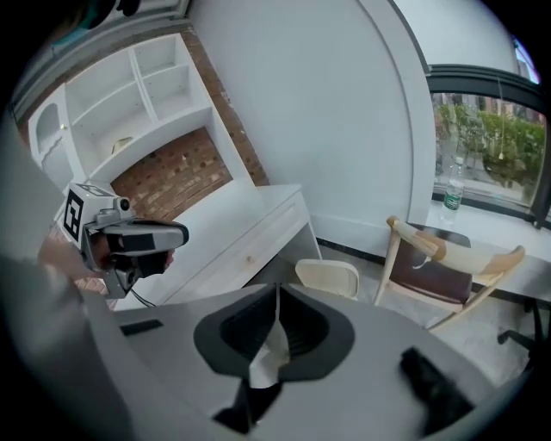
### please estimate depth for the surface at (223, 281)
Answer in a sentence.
The camera is 35 cm from the surface at (223, 281).

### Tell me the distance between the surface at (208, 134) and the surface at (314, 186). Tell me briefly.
Around 86 cm.

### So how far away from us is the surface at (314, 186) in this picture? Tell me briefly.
Close to 84 cm.

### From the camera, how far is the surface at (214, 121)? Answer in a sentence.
It's about 57 cm away.

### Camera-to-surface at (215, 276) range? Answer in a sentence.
The depth is 33 cm.

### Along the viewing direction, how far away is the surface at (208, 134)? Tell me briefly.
Roughly 78 cm from the viewpoint.

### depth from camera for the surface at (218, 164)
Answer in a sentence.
The surface at (218, 164) sits about 88 cm away.

